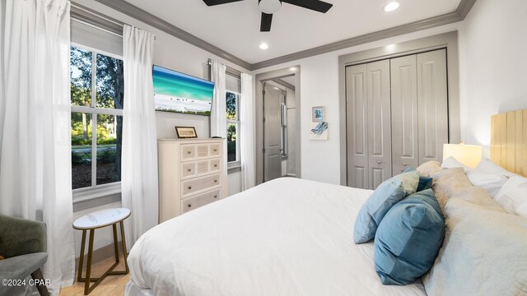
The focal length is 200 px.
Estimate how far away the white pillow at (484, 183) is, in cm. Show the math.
Edges: (468, 170), (498, 190)
True size ~ 20.8 cm
Apparent size = sqrt((498 - 468)**2 + (190 - 170)**2) = 36 px
Depth = focal length * true size / apparent size = 200 * 20.8 / 36 = 115.6 cm
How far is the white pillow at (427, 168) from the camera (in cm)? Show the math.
Edges: (420, 174), (440, 162)
True size ~ 19.4 cm
Apparent size = sqrt((440 - 420)**2 + (174 - 162)**2) = 23 px
Depth = focal length * true size / apparent size = 200 * 19.4 / 23 = 168.7 cm
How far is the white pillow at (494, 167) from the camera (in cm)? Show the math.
Edges: (476, 166), (518, 175)
True size ~ 28.8 cm
Apparent size = sqrt((518 - 476)**2 + (175 - 166)**2) = 43 px
Depth = focal length * true size / apparent size = 200 * 28.8 / 43 = 134.0 cm
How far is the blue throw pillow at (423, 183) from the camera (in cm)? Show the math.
Edges: (418, 184), (432, 184)
True size ~ 8.7 cm
Apparent size = 432 - 418 = 14 px
Depth = focal length * true size / apparent size = 200 * 8.7 / 14 = 124.3 cm
